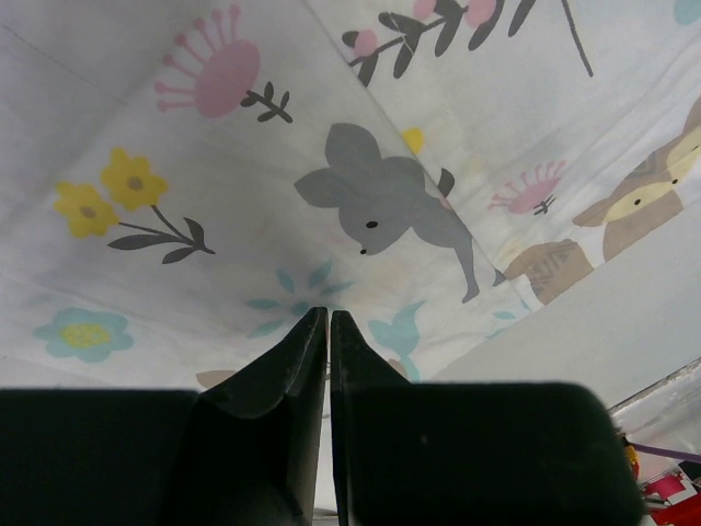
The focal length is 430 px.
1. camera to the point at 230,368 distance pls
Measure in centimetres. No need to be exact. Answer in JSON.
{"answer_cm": 16}
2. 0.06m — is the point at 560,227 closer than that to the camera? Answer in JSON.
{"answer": false}
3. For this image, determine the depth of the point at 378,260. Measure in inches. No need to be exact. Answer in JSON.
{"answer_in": 6}
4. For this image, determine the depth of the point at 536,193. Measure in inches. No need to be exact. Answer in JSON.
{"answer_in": 6}
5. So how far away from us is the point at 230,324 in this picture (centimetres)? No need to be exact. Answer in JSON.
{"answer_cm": 14}
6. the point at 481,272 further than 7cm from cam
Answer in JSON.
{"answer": true}
